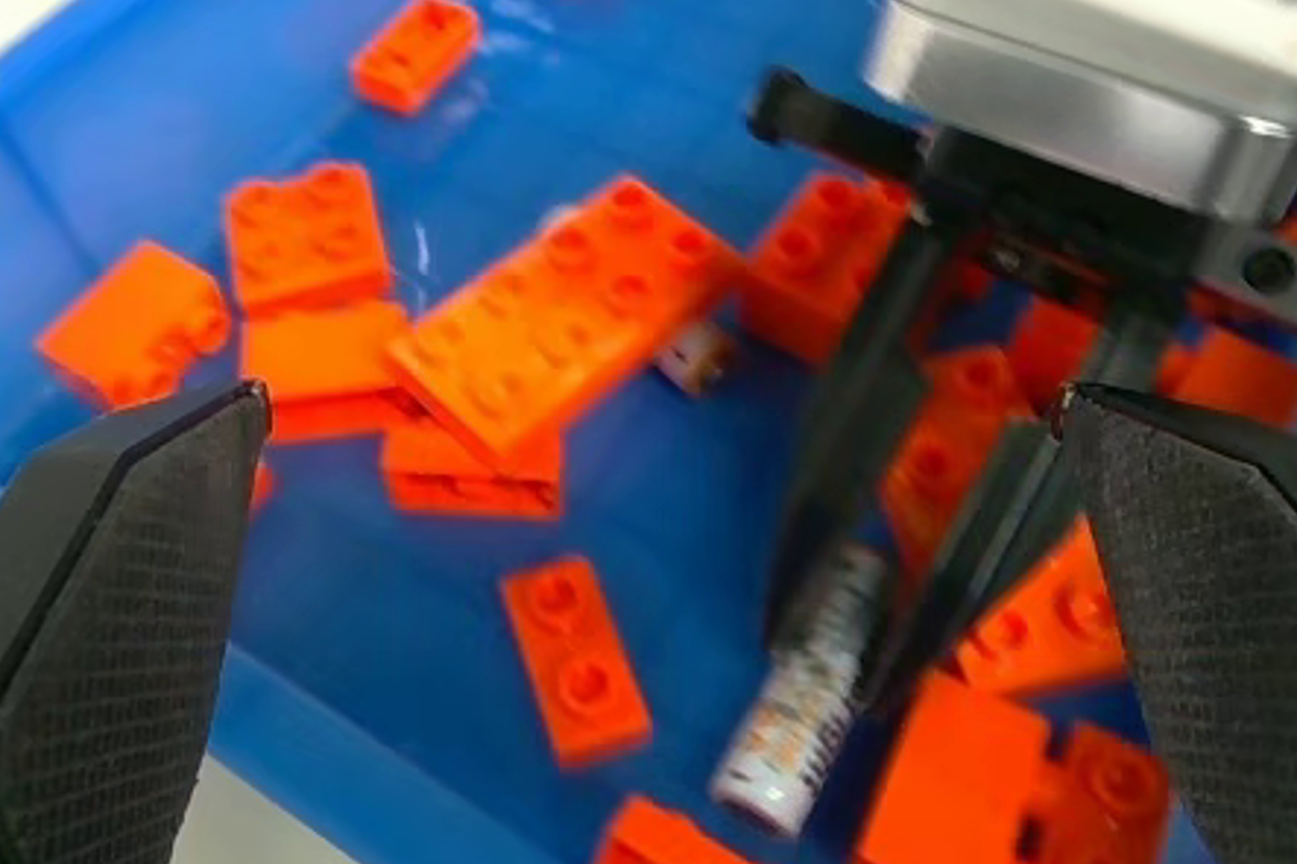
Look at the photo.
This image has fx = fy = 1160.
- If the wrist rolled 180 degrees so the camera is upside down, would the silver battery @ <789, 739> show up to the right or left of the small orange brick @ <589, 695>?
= left
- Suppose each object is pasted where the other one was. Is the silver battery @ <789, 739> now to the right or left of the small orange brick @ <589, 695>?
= left
